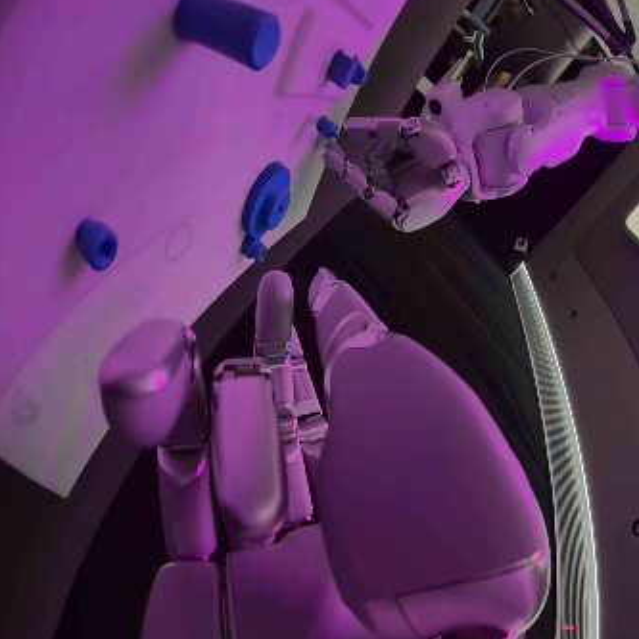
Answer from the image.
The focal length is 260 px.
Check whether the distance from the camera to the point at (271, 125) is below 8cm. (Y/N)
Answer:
N
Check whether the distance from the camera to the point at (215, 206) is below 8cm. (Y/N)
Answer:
N
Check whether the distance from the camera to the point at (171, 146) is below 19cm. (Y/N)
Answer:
Y
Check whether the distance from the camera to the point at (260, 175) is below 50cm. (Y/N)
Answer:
Y
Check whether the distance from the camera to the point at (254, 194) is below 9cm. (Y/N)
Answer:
N
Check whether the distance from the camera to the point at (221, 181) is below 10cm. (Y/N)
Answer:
N
